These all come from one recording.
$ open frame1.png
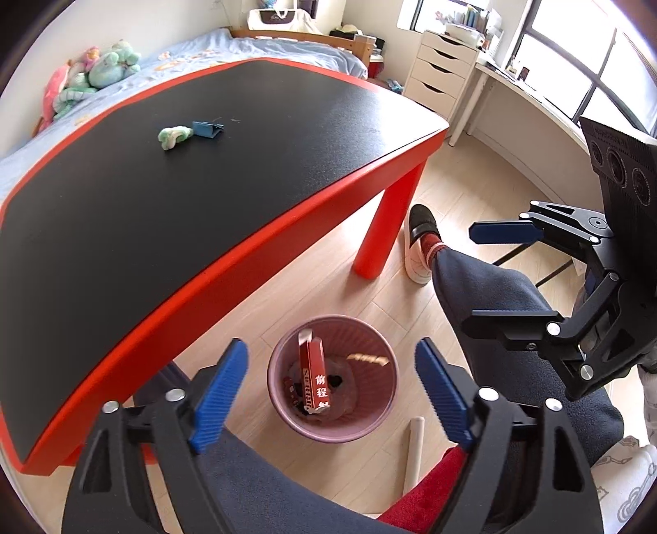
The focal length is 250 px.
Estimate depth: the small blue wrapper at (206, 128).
About 20.3cm
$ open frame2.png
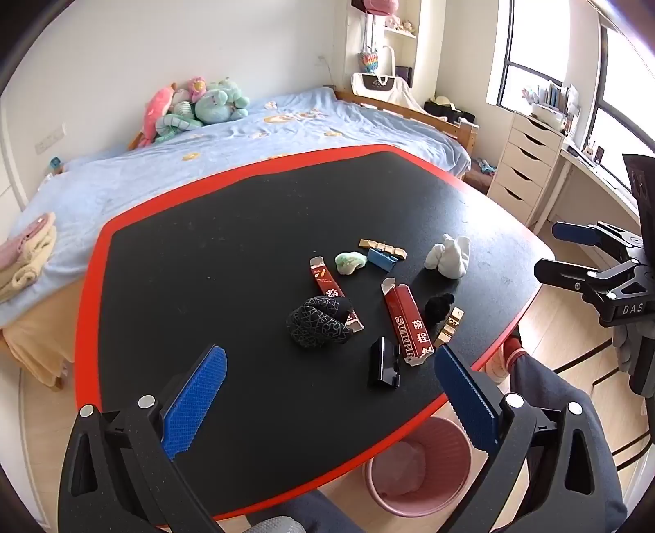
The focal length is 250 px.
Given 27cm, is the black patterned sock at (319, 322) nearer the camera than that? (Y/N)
Y
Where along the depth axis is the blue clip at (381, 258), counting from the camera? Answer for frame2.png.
About 28.2cm
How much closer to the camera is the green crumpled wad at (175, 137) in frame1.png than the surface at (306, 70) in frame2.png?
106.1cm
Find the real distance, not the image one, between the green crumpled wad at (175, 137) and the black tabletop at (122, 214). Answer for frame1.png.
About 9.7cm
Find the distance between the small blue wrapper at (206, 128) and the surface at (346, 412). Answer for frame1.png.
About 54.9cm
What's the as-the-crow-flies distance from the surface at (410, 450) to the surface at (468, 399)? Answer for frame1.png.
About 57.3cm
